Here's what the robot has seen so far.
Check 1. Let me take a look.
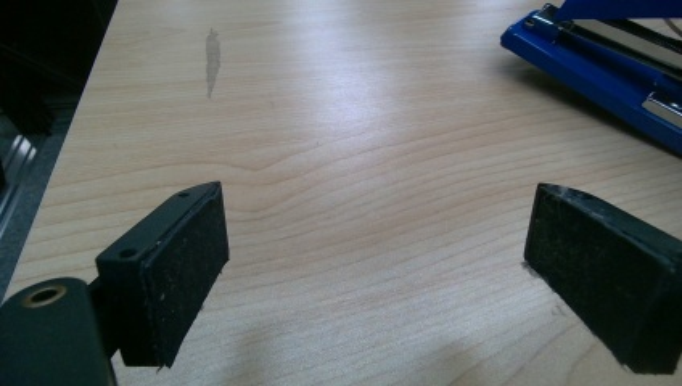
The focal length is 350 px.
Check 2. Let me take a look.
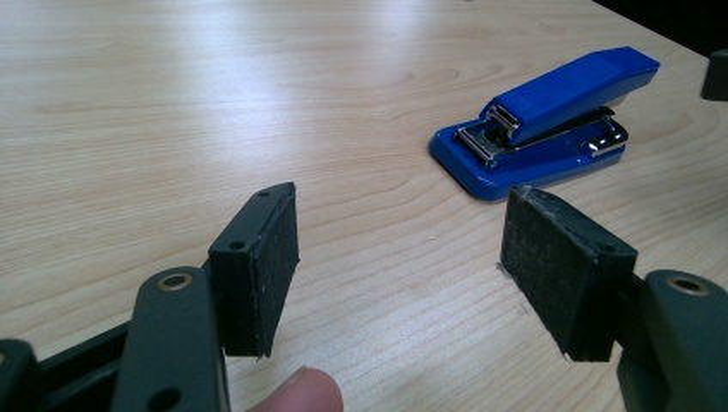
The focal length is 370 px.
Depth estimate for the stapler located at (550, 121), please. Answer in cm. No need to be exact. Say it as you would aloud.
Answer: eighteen centimetres
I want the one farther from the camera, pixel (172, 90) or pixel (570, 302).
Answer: pixel (172, 90)
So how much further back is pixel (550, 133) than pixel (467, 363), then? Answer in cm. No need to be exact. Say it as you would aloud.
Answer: seven centimetres
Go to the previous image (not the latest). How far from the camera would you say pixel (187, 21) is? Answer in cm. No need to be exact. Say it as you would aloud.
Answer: twenty-seven centimetres
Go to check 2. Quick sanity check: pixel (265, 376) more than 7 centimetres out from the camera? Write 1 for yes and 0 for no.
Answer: 1
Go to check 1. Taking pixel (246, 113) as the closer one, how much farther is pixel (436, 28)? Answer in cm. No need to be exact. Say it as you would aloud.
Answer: eight centimetres
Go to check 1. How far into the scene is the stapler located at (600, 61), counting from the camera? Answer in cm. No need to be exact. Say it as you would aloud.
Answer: twenty centimetres
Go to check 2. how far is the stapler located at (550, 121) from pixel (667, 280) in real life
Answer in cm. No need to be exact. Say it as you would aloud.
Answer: fourteen centimetres
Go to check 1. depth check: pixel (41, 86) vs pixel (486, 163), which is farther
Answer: pixel (41, 86)
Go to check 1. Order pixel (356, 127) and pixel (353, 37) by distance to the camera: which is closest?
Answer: pixel (356, 127)
